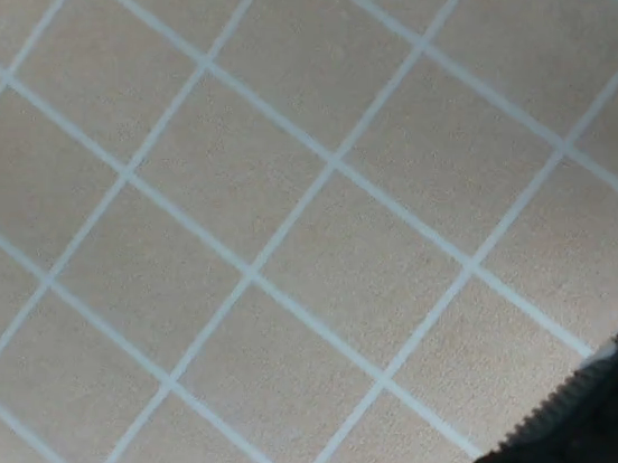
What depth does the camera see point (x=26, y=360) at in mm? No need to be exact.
Around 315 mm
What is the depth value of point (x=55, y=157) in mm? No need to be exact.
Around 325 mm
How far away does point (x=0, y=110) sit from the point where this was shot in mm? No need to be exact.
Around 332 mm
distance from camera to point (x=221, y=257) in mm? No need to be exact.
Around 304 mm
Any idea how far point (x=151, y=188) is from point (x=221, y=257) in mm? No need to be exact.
Around 32 mm
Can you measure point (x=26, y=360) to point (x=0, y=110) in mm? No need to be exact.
Around 81 mm
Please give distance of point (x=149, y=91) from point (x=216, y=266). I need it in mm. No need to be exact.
Around 61 mm
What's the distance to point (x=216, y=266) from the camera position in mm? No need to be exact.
Around 304 mm
